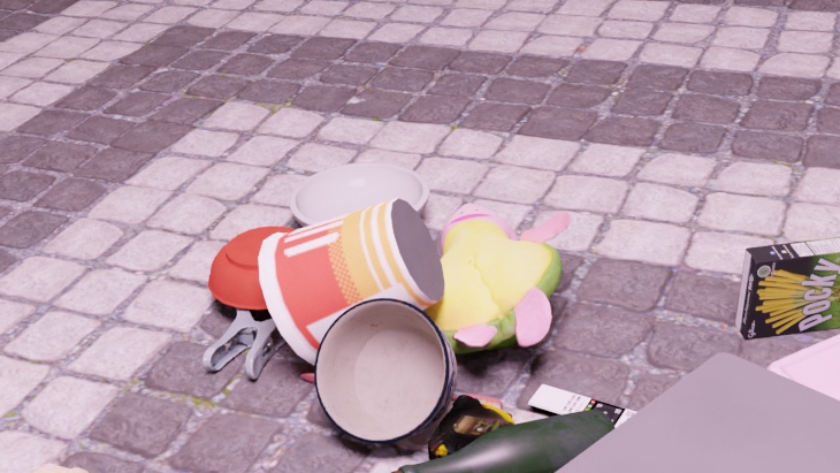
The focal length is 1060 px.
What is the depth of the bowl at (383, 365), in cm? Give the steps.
Opposite edges: (383, 298), (383, 446)
True size across the view: about 12.0 cm
Size in the image = 446 - 298 = 148 px
Distance from the camera = focal length * true size / size in the image = 1060 * 12.0 / 148 = 85.9 cm
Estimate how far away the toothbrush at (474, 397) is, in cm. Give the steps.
Opposite edges: (300, 375), (504, 404)
True size across the view: about 17.6 cm
Size in the image = sqrt((504 - 300)^2 + (404 - 375)^2) = 206 px
Distance from the camera = focal length * true size / size in the image = 1060 * 17.6 / 206 = 90.6 cm
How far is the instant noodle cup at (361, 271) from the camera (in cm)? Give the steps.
Opposite edges: (266, 310), (429, 231)
True size across the view: about 15.7 cm
Size in the image = sqrt((429 - 266)^2 + (310 - 231)^2) = 181 px
Distance from the camera = focal length * true size / size in the image = 1060 * 15.7 / 181 = 91.9 cm
